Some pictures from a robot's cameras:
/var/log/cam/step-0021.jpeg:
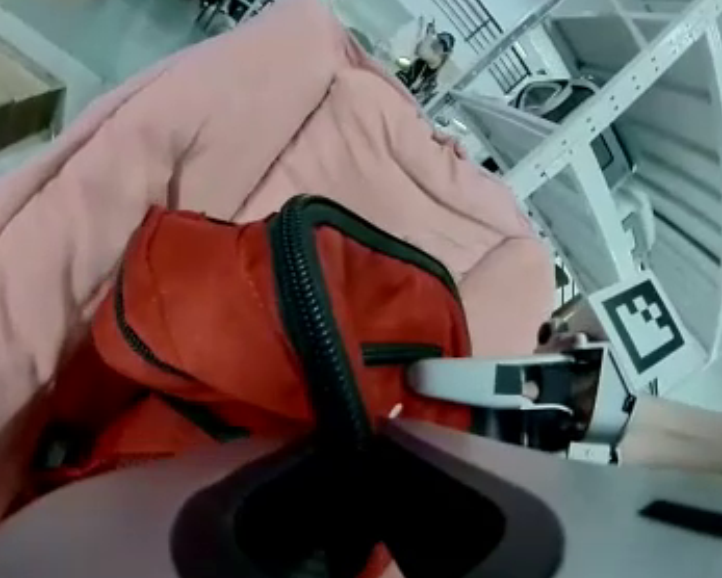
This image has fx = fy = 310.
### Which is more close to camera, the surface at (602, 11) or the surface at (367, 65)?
the surface at (367, 65)

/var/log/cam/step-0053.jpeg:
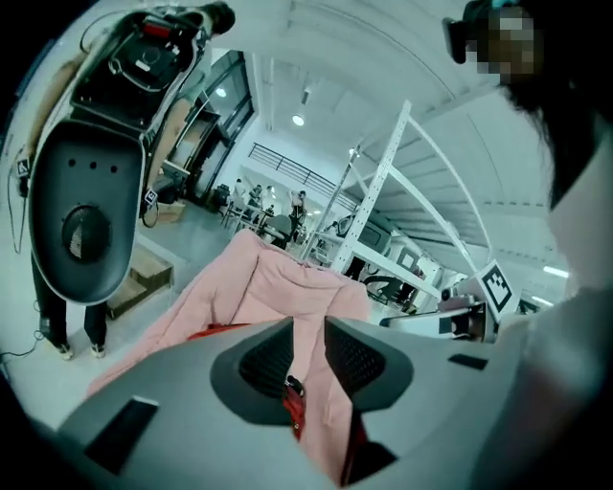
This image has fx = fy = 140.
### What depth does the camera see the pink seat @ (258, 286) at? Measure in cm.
53 centimetres

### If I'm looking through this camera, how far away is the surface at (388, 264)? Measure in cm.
66 centimetres

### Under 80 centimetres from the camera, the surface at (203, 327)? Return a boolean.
true

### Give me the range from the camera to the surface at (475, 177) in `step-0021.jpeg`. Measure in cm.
43 centimetres

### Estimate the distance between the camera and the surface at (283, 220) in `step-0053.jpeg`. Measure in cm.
236 centimetres

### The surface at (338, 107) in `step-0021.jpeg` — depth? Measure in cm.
38 centimetres

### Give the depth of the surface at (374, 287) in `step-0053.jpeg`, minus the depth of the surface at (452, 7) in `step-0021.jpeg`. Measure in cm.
-211 centimetres

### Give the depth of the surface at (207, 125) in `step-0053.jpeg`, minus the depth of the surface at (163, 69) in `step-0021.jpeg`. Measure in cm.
220 centimetres

